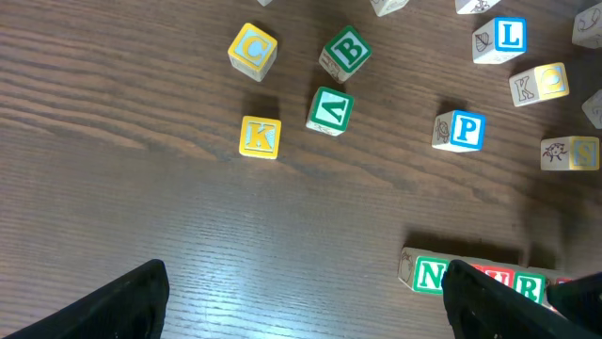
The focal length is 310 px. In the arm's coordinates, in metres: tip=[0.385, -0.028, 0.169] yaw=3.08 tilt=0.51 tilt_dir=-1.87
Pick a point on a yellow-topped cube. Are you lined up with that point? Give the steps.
Yellow-topped cube: pixel (260, 131)
Where the gripper would land: (276, 216)
Gap right in the picture ≈ -0.014 m
Gap up in the picture ≈ 0.069 m
Picture right, in the arm's axes = (cos(yaw), sin(yaw)) = (cos(3.08), sin(3.08)) = (-0.998, 0.062)
Picture up, in the arm's axes = (-sin(yaw), cos(yaw)) = (-0.062, -0.998)
Move = gap right × picture right + gap up × picture up = -0.014 × (-0.998, 0.062) + 0.069 × (-0.062, -0.998) = (0.010, -0.070) m
Target = tip + move = (0.385, -0.028) + (0.010, -0.070) = (0.395, -0.098) m
Length of the move = √(0.010² + (-0.070)²) = 0.071 m
Lined up (within 0.02 m)? 0.071 ≥ 0.02, so no
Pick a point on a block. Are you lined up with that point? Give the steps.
Block: pixel (254, 48)
Where the gripper would land: (276, 216)
Gap right in the picture ≈ -0.020 m
Gap up in the picture ≈ 0.135 m
Picture right, in the arm's axes = (cos(yaw), sin(yaw)) = (cos(3.08), sin(3.08)) = (-0.998, 0.062)
Picture up, in the arm's axes = (-sin(yaw), cos(yaw)) = (-0.062, -0.998)
Move = gap right × picture right + gap up × picture up = -0.020 × (-0.998, 0.062) + 0.135 × (-0.062, -0.998) = (0.012, -0.136) m
Target = tip + move = (0.385, -0.028) + (0.012, -0.136) = (0.397, -0.164) m
Length of the move = √(0.012² + (-0.136)²) = 0.137 m
Lined up (within 0.02 m)? 0.137 ≥ 0.02, so no
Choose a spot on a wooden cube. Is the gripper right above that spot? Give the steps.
Wooden cube: pixel (500, 38)
Where the gripper would land: (276, 216)
Gap right in the picture ≈ 0.192 m
Gap up in the picture ≈ 0.156 m
Picture right, in the arm's axes = (cos(yaw), sin(yaw)) = (cos(3.08), sin(3.08)) = (-0.998, 0.062)
Picture up, in the arm's axes = (-sin(yaw), cos(yaw)) = (-0.062, -0.998)
Move = gap right × picture right + gap up × picture up = 0.192 × (-0.998, 0.062) + 0.156 × (-0.062, -0.998) = (-0.201, -0.144) m
Target = tip + move = (0.385, -0.028) + (-0.201, -0.144) = (0.184, -0.172) m
Length of the move = √((-0.201)² + (-0.144)²) = 0.247 m
Lined up (within 0.02 m)? 0.247 ≥ 0.02, so no
